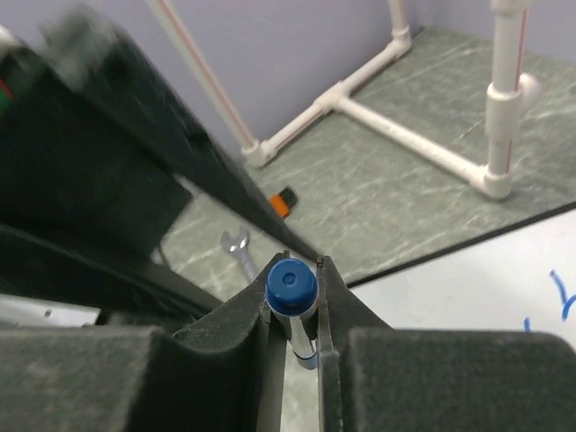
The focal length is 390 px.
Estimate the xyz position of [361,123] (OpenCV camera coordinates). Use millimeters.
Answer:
(132, -165, 691)

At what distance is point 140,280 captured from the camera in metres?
0.140

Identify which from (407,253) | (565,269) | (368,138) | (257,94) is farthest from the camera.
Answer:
(257,94)

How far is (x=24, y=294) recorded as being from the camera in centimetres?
12.3

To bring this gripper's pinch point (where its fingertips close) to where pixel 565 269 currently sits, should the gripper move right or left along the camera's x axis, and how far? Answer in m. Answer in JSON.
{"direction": "right", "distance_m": 0.193}

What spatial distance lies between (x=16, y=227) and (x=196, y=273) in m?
0.519

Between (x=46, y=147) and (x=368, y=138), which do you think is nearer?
(x=46, y=147)

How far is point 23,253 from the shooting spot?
120 millimetres

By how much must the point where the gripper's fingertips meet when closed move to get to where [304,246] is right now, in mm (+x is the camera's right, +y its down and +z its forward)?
(1, -5, 14)

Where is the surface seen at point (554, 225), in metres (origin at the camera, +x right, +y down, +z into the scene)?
(0.195, 0.007, 0.269)

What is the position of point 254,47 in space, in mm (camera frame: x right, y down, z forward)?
(-57, -290, 674)

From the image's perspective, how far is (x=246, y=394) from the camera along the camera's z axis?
0.067 metres

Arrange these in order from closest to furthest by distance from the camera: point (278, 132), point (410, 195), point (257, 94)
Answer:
point (410, 195)
point (257, 94)
point (278, 132)

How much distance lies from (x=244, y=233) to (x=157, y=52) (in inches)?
11.85

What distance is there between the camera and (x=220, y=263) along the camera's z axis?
62.1 cm

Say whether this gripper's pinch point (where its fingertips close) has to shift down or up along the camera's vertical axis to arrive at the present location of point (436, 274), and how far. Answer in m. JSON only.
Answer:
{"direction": "down", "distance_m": 0.027}

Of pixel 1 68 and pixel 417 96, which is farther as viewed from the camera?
pixel 417 96

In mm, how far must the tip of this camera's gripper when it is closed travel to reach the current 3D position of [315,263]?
15

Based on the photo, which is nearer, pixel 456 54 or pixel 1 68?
pixel 1 68

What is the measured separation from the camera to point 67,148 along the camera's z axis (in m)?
0.129

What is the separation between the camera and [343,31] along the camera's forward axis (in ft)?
2.466

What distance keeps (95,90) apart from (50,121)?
0.066 feet

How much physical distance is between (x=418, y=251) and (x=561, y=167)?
222mm

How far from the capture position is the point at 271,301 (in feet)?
0.318

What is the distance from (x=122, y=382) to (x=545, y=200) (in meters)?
0.557

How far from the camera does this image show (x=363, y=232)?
550mm

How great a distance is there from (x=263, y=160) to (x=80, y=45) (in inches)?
23.50
